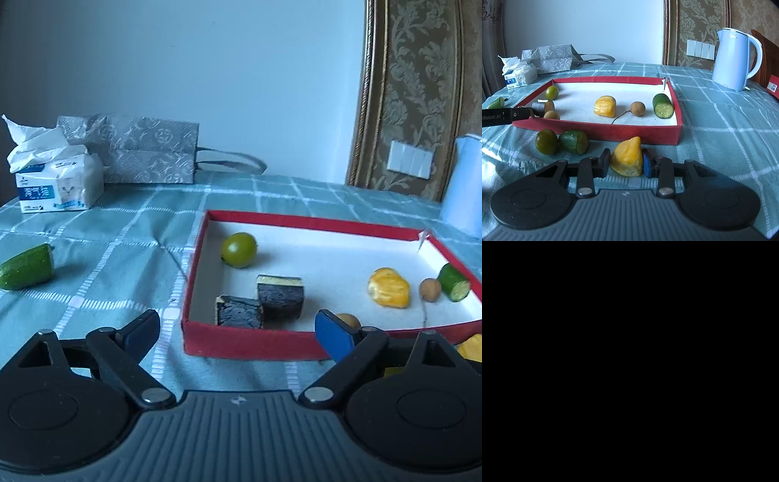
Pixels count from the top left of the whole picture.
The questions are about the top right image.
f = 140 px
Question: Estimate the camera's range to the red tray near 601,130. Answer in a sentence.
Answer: Relative to the camera, the red tray near 601,130 sits at a depth of 18.0 cm.

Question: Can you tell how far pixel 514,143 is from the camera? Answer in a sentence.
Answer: Judging by eye, pixel 514,143 is 18.3 cm from the camera.

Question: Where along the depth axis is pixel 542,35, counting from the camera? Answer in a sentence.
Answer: Relative to the camera, pixel 542,35 sits at a depth of 70.5 cm.

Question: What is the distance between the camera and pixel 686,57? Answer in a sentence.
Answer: In camera coordinates, pixel 686,57 has a depth of 64.9 cm.

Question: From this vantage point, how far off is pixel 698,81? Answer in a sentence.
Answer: The camera sees pixel 698,81 at a depth of 41.8 cm.

